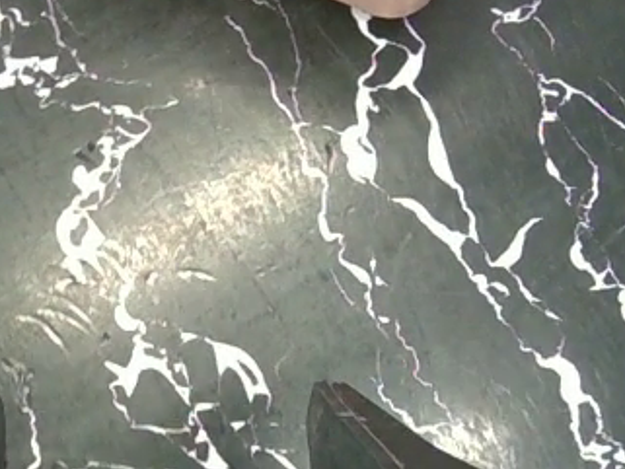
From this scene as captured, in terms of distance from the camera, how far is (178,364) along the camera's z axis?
0.302m

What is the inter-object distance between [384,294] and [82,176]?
11.8 centimetres

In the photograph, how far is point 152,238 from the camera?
30.6cm

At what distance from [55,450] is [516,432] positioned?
16.6 cm

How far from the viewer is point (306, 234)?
0.311 metres

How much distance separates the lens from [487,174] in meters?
0.320

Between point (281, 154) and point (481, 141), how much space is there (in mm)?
72

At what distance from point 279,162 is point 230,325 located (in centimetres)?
6.2

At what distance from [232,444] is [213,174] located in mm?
99

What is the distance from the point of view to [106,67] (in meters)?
0.310

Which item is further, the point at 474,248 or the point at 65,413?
the point at 474,248

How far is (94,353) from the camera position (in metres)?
0.299

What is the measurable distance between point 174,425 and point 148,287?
5.1cm

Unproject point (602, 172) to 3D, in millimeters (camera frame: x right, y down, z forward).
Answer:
(101, -21, 324)

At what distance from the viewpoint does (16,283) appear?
0.299 m

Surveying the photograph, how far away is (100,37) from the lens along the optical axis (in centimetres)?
31.1

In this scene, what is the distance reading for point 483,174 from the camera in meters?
0.320

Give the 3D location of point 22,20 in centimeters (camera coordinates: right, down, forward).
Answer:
(-10.9, -8.1, 30.9)

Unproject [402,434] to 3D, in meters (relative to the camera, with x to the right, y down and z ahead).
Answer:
(0.012, 0.027, 0.115)
